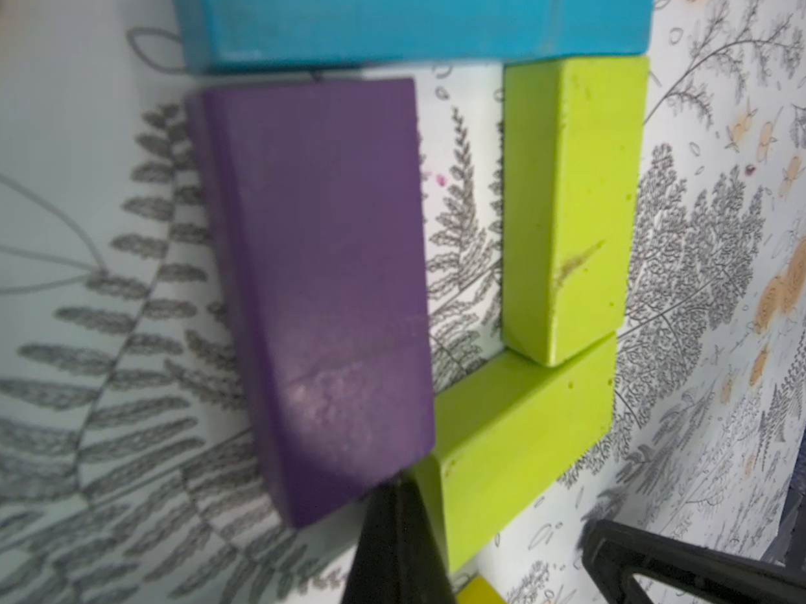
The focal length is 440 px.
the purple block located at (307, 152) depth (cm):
5.4
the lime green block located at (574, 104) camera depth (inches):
3.2
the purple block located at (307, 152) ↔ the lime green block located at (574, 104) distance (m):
0.054
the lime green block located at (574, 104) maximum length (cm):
5.8
